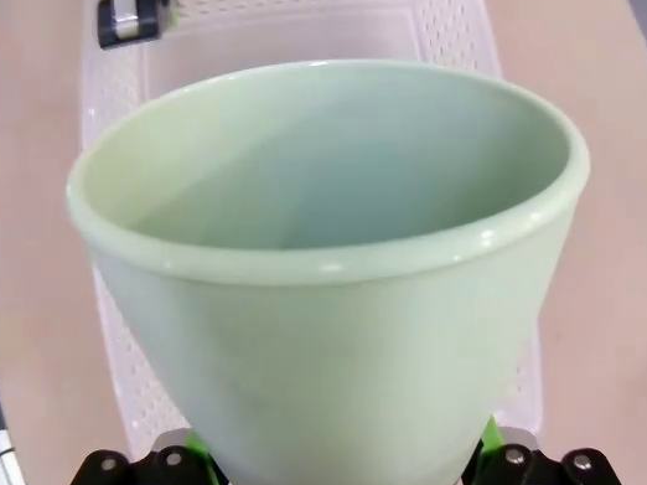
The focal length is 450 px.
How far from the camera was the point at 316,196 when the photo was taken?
12.7cm

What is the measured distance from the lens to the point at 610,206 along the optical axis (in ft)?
0.96

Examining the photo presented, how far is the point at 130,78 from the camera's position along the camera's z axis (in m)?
0.28

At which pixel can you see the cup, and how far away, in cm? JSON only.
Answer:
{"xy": [327, 277], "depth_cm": 4.6}

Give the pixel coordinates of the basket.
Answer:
(450,15)

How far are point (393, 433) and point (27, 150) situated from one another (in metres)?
0.33

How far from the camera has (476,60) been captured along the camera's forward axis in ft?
0.71

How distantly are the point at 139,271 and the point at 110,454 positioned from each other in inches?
2.84

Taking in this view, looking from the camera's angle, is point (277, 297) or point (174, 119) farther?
point (174, 119)

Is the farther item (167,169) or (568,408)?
(568,408)

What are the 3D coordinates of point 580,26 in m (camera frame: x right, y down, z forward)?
(0.213, -0.184, 0.303)

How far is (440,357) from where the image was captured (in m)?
0.06

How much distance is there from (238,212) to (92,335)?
0.21 meters

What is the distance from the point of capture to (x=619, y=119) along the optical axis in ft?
0.98

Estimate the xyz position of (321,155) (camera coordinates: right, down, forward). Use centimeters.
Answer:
(-0.1, -2.4, 12.1)

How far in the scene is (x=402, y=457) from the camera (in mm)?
74

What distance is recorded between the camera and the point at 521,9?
0.30 m

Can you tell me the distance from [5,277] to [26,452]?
0.13 metres

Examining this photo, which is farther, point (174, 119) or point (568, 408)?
point (568, 408)
